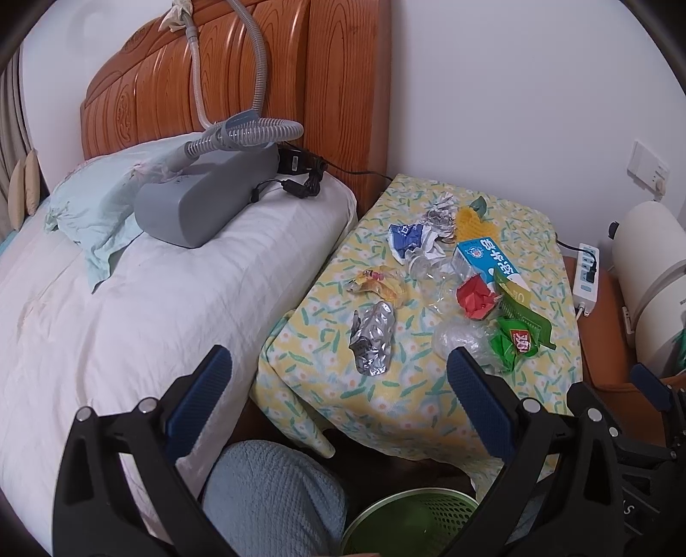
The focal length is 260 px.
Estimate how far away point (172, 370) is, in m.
0.21
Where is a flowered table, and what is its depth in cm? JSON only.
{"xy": [386, 399], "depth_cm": 23.6}
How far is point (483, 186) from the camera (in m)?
0.53
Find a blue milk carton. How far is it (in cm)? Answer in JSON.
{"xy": [486, 257], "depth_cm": 30.6}
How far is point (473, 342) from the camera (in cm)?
22.7
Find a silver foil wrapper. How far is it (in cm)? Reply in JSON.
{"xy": [372, 339], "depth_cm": 24.1}
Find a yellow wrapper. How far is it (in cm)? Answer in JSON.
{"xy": [377, 281], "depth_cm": 30.9}
